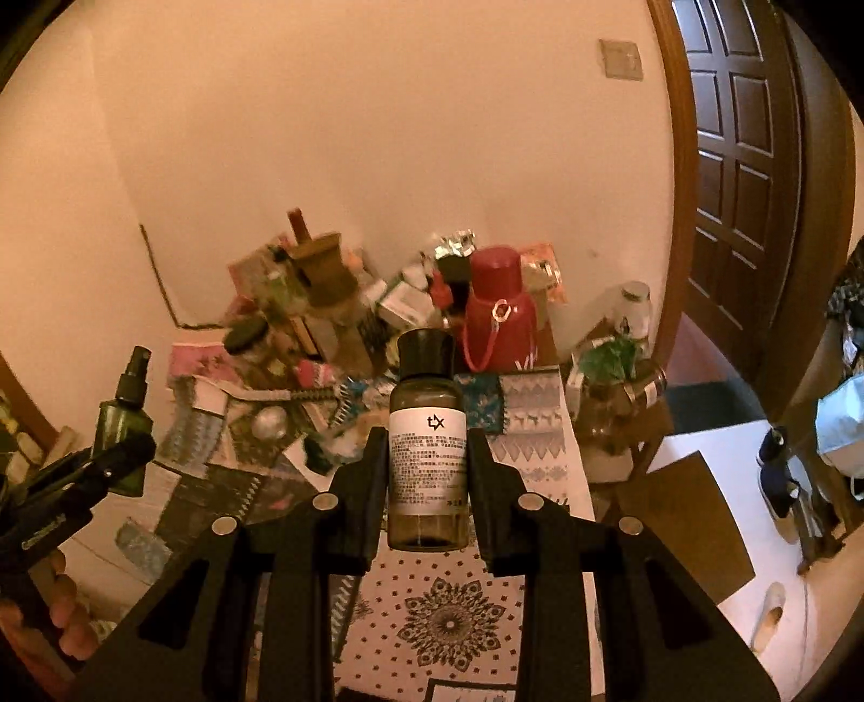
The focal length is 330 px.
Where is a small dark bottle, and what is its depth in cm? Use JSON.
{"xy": [427, 513], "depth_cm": 9.5}
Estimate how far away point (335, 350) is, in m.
0.549
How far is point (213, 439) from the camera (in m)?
0.512
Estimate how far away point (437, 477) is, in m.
0.098
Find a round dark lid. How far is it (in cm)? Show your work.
Position in the image: (424, 349)
Endpoints: (399, 354), (453, 352)
Size in pixels = √((453 - 399)² + (354 - 352)²) = 54 px
Actual size ≈ 2.0 cm
Distance = focal length · actual size / size in pixels = 330 · 2.0 / 54 = 12.2 cm
